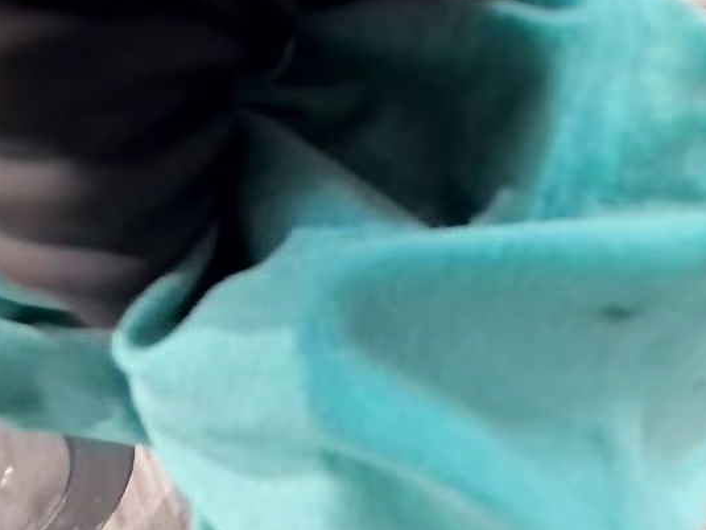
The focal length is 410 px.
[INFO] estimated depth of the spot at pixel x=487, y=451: 2.7in.
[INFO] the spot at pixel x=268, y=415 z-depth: 2.5in.
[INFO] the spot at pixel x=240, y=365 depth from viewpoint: 2.5in.
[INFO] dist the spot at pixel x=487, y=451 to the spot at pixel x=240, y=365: 1.7in.
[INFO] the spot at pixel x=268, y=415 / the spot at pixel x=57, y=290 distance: 1.8in.
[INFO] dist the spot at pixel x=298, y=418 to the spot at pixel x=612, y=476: 2.3in.
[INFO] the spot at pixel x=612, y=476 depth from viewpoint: 3.0in.
